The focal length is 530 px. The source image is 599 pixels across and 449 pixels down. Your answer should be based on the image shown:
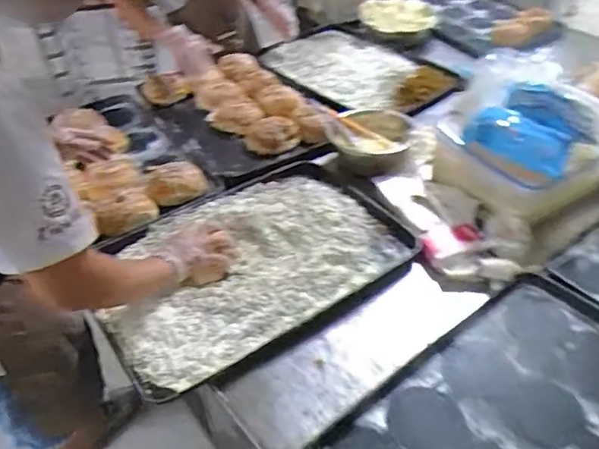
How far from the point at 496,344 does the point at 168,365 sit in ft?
1.779

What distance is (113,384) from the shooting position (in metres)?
1.514

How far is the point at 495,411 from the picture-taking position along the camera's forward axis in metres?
0.786

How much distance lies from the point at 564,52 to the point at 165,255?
4.907 feet

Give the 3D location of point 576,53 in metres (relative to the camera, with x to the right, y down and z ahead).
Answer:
(0.898, -0.555, 1.706)

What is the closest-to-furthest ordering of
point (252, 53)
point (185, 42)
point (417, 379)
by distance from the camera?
point (417, 379) → point (185, 42) → point (252, 53)

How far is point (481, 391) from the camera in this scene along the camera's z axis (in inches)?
31.86

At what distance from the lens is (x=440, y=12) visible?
1.917 metres

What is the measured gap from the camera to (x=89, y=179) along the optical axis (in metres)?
1.137

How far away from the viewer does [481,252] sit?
1003mm

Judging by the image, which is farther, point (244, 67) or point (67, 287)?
point (244, 67)

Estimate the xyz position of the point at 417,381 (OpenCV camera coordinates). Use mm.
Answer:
(186, 248, 828)

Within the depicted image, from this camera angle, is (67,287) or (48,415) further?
(48,415)

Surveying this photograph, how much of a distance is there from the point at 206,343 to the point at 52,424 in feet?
1.025

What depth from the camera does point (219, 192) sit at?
1.148 metres

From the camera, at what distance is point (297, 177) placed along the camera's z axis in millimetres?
1201

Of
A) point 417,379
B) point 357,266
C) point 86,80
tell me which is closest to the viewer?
point 417,379

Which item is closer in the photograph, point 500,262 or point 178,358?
point 178,358

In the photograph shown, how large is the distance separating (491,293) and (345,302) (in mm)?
270

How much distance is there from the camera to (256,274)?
0.992 metres

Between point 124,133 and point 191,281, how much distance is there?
1.933 feet

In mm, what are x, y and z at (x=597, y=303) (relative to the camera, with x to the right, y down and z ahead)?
(529, 141, 936)

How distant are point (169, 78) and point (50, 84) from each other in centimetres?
98.9
